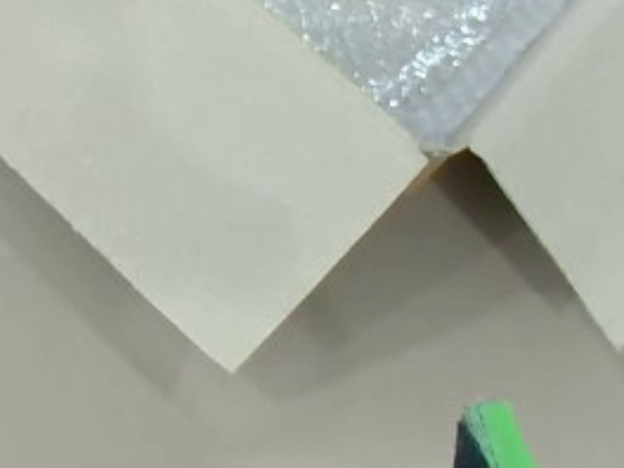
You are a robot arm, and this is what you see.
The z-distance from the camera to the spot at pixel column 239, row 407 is 397 millimeters.
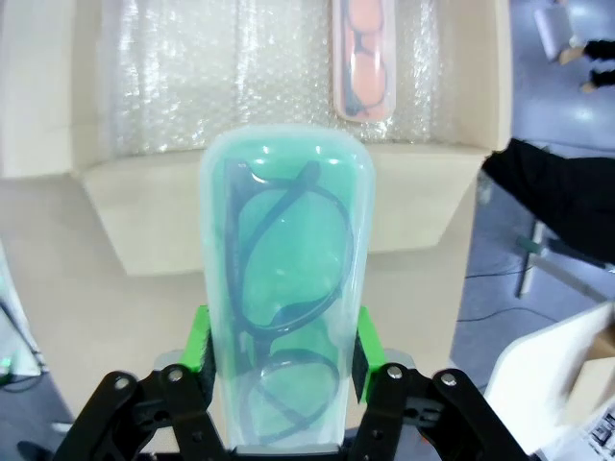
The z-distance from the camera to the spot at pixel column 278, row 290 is 114 millimeters.
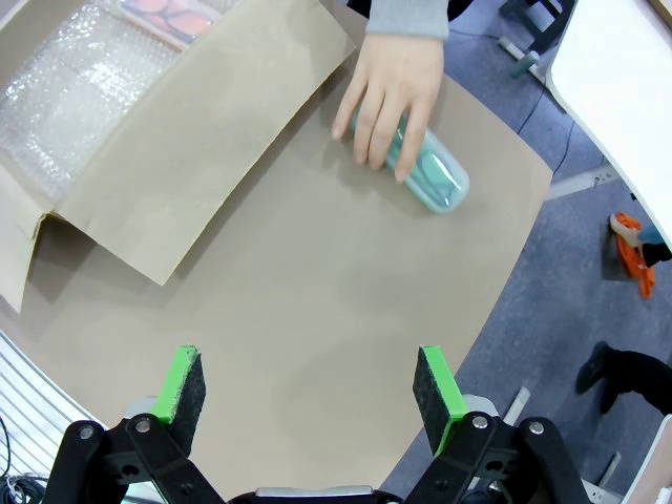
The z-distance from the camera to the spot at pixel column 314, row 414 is 394 millimeters.
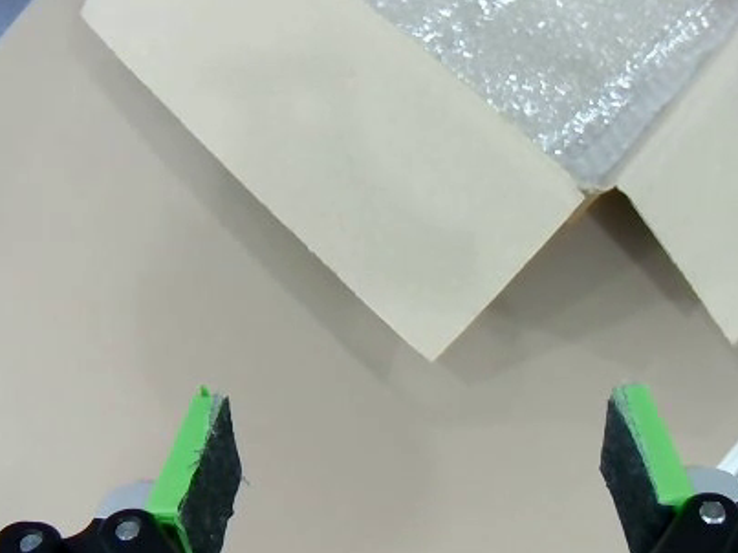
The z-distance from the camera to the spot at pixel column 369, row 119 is 330 millimeters.
